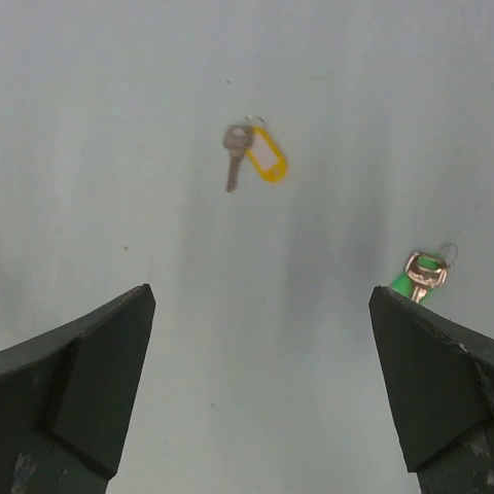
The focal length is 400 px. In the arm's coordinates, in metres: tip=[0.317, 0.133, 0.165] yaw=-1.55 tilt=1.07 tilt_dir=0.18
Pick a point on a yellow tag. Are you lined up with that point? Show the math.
Yellow tag: pixel (268, 160)
Spot straight below the gripper: (322, 303)
Gap right in the image ≈ -0.038 m
Gap up in the image ≈ 0.110 m
Image right, in the arm's axes = (cos(yaw), sin(yaw)) = (cos(-1.55), sin(-1.55)) = (0.021, -1.000)
Image up, in the arm's axes = (-sin(yaw), cos(yaw)) = (1.000, 0.021)
Move = gap right × image right + gap up × image up = -0.038 × (0.021, -1.000) + 0.110 × (1.000, 0.021) = (0.109, 0.040) m
Target = tip + move = (0.317, 0.133) + (0.109, 0.040) = (0.426, 0.173) m
Distance to move = √(0.109² + 0.040²) = 0.116 m
Lined up (within 0.02 m)? 0.116 ≥ 0.02, so no
